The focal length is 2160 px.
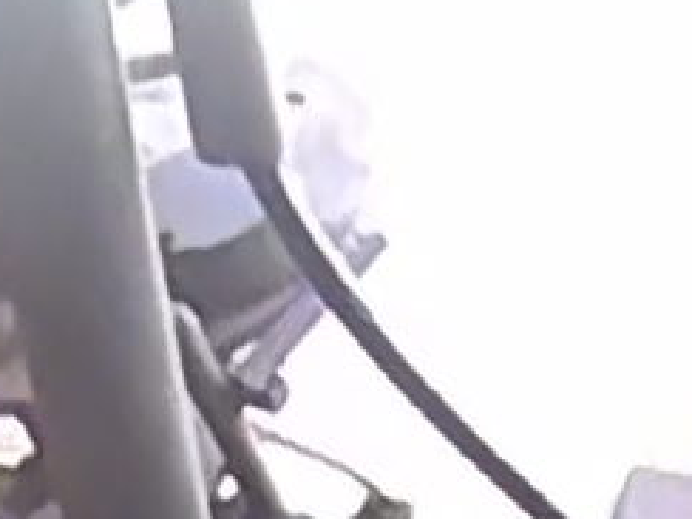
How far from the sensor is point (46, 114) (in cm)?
66.5

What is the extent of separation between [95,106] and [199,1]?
0.149ft

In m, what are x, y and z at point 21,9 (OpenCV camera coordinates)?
(-0.095, -0.073, 0.642)

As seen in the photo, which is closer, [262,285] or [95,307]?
[95,307]

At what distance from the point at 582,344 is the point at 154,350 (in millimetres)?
445

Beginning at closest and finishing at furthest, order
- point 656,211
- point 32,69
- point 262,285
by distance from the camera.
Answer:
point 32,69
point 262,285
point 656,211

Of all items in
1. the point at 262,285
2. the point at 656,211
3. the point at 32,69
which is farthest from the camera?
the point at 656,211

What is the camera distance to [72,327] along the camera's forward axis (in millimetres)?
715

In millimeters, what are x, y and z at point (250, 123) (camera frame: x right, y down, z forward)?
(-30, -43, 686)

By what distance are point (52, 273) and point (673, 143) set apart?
1.140 feet

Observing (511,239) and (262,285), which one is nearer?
(262,285)

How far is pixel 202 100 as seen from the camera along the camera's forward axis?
68.9 cm

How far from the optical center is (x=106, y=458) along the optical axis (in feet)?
2.424

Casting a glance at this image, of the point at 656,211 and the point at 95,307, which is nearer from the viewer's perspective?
the point at 95,307

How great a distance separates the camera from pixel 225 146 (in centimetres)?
69.2

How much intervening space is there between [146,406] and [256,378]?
8.4 centimetres

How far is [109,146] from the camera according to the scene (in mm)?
677

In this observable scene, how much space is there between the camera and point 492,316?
1.142 m

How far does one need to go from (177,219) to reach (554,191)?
27.9cm

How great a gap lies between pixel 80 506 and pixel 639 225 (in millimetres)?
378

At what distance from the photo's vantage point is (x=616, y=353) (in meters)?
1.125

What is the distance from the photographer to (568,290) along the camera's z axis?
1093mm

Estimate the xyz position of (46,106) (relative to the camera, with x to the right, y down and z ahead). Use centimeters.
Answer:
(-9.0, -4.7, 66.3)
